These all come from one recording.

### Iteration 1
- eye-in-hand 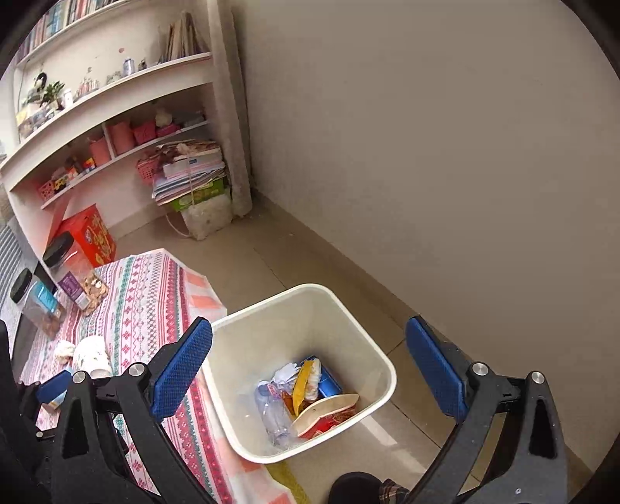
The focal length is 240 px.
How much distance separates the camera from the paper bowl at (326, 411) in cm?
37.7 centimetres

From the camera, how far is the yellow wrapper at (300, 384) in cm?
40.5 centimetres

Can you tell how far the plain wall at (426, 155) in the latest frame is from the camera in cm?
35.4 centimetres


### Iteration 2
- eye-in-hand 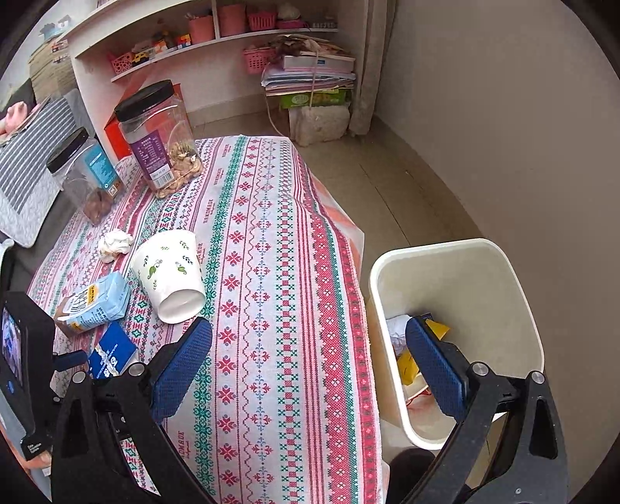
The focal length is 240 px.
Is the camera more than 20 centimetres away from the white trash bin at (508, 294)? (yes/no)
Yes

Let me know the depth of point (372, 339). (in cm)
22.2 centimetres

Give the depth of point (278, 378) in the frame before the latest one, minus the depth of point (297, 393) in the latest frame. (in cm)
26.8 centimetres


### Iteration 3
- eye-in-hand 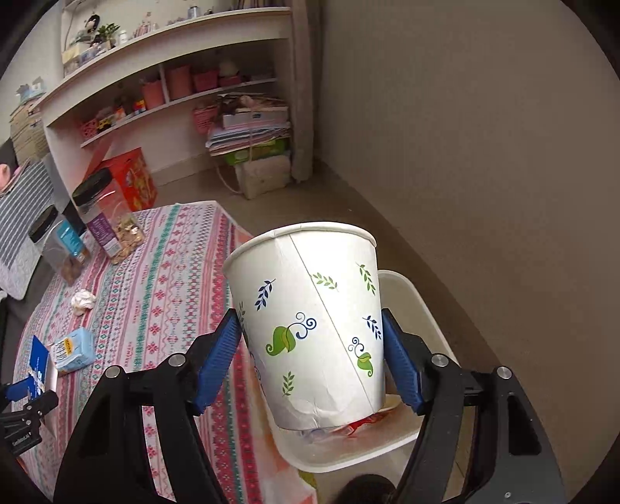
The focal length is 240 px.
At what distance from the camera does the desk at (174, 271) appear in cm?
33.5 centimetres

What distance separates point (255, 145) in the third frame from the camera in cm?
81.0 centimetres

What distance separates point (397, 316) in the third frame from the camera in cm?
33.6 centimetres

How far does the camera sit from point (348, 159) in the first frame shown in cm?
52.5 centimetres

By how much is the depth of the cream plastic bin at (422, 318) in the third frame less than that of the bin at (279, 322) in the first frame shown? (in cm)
11.6 centimetres

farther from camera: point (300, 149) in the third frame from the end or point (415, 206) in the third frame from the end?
Point (300, 149) in the third frame from the end

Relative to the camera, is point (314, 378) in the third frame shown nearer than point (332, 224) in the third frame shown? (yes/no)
Yes

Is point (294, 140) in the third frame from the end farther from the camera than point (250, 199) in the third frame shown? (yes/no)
No

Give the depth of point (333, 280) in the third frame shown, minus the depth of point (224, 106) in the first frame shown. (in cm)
-63.0 centimetres

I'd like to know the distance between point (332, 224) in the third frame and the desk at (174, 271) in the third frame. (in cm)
32.8 centimetres

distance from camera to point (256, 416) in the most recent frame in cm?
20.7 centimetres

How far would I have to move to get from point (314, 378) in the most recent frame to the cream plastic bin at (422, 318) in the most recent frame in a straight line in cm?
25.7 centimetres

